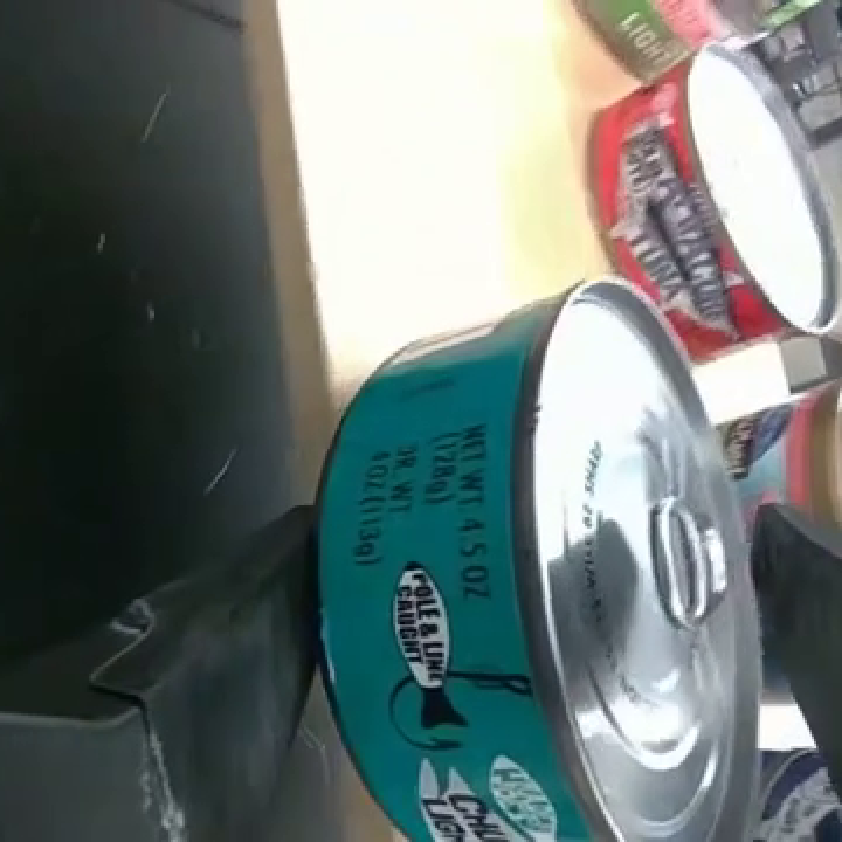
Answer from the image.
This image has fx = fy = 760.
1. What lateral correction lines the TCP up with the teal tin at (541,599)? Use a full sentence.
The TCP must translate sideways to align with the teal tin, by 5mm left.
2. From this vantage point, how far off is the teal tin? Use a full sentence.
From the lens, the teal tin is about 88mm away.
